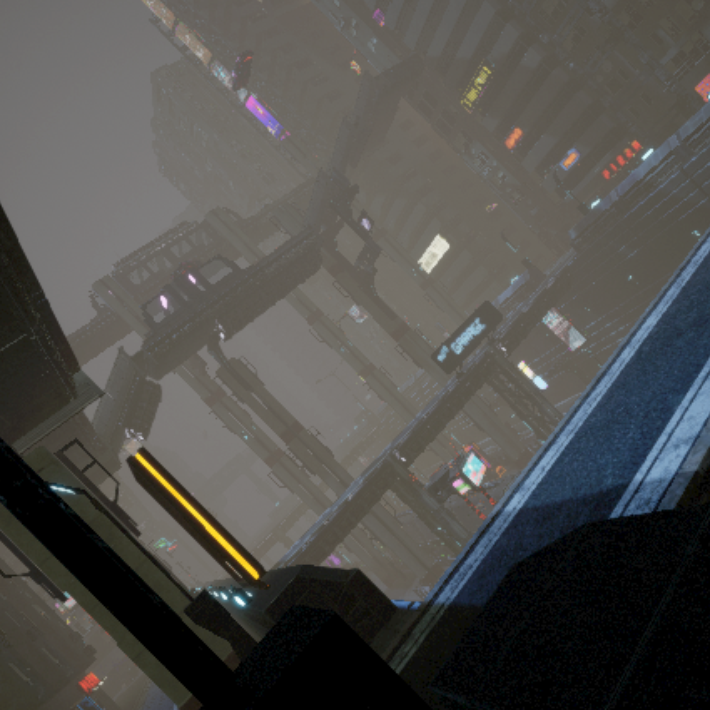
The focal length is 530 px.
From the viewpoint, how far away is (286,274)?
47746 millimetres

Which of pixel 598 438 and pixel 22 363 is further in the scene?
pixel 22 363

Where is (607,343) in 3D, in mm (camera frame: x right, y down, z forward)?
(25093, -978, 52664)

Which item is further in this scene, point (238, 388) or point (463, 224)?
point (463, 224)

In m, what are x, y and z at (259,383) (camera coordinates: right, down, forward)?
(-8.52, 2.76, 48.54)

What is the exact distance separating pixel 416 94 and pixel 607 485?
65.8 meters

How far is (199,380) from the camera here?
5764 centimetres

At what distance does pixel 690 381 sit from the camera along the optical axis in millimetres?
8441

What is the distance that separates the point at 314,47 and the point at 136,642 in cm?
8371

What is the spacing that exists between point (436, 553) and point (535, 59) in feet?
159

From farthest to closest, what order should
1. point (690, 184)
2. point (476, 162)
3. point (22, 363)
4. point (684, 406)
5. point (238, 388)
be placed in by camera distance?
point (476, 162) → point (238, 388) → point (690, 184) → point (22, 363) → point (684, 406)

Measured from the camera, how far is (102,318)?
58.7 metres

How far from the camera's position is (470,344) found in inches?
1626

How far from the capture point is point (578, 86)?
173 ft

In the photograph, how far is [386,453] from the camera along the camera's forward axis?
126ft

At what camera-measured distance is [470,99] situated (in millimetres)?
58957

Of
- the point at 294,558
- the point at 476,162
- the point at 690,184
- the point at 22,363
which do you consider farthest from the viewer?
the point at 476,162

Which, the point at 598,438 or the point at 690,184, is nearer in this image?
the point at 598,438

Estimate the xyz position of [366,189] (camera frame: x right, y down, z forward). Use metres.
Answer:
(1.87, -23.67, 81.29)

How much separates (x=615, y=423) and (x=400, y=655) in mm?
5579

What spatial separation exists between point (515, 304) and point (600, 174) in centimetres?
1540

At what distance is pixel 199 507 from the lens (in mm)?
11386

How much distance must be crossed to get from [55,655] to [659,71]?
197ft
